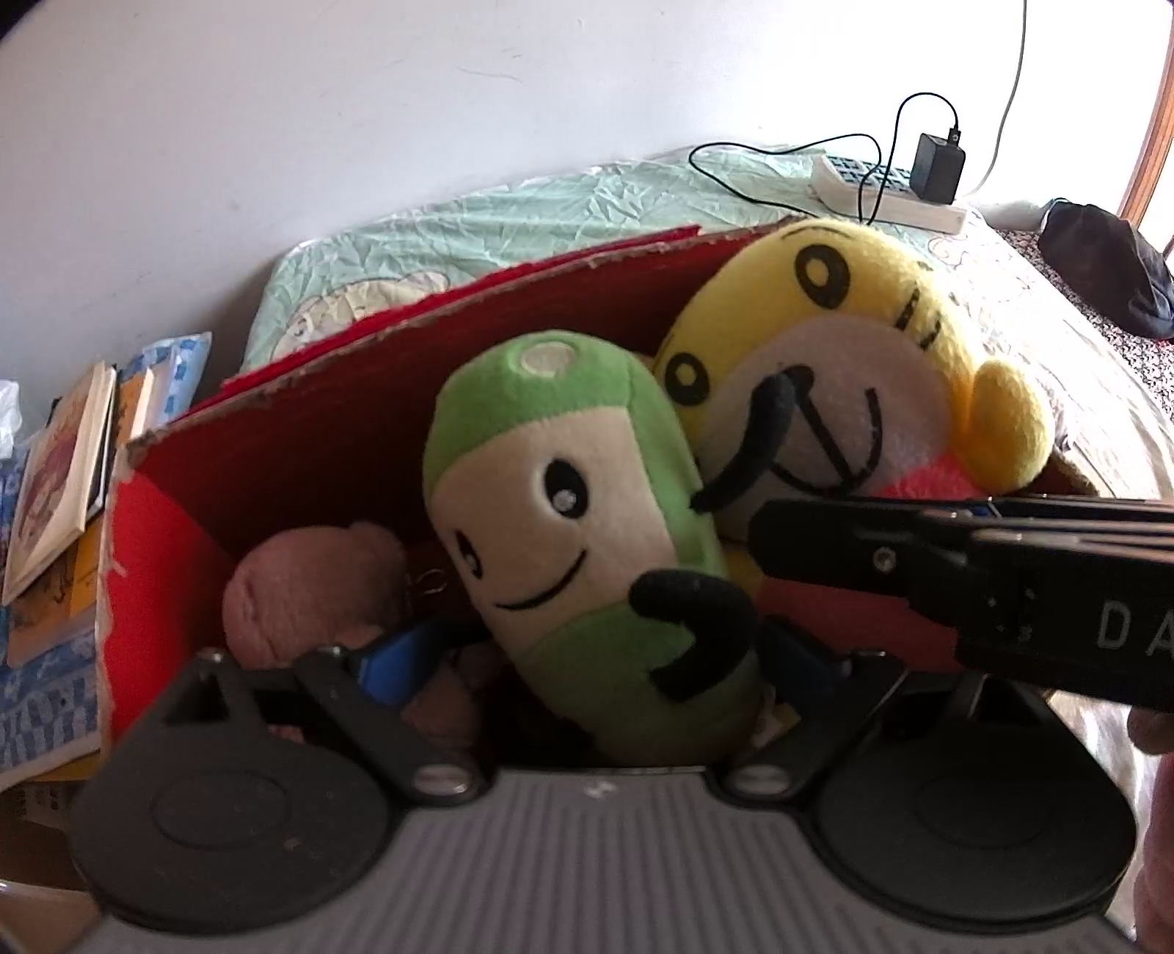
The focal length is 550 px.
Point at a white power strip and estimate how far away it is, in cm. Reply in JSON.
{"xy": [837, 177], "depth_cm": 43.4}
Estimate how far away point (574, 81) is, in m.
0.43
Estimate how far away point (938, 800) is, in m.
0.05
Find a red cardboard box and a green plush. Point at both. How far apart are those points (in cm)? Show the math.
Red cardboard box: pixel (315, 439), depth ≈ 18.0 cm
Green plush: pixel (560, 472), depth ≈ 12.4 cm
Offset in the image plane ≈ 9.7 cm
Depth offset = 18.0 - 12.4 = 5.6 cm
Distance = sqrt(offset in the image plane^2 + depth offset^2) = sqrt(9.7^2 + 5.6^2) = 11.2 cm
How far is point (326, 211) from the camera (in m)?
0.45
